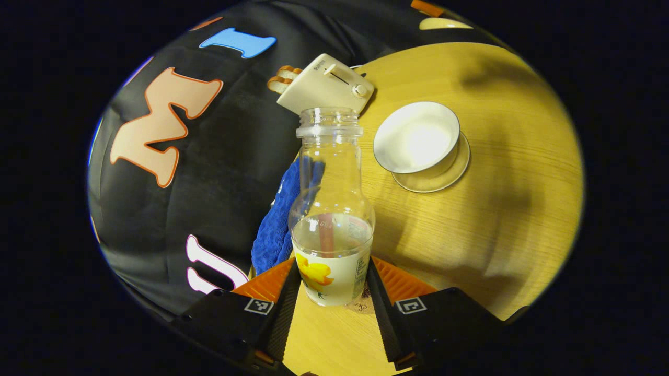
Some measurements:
Q1. I need to know which is nearer the camera, the spot at <351, 262> or the spot at <221, 185>.
A1. spot at <351, 262>

Q2. I need to know which is nearer the camera, the spot at <459, 221> or the spot at <329, 256>.
A2. spot at <329, 256>

Q3. I need to know which is nearer the camera, the spot at <419, 203> or the spot at <225, 185>.
A3. spot at <419, 203>

Q4. Estimate the distance between the camera and the spot at <354, 250>. Give it in mm. A rough figure will do. Digits only.
A4. 92

Q5. For the log: distance between the spot at <419, 203> and the spot at <225, 185> (mm)? A rough figure will do. Digits only.
A5. 459

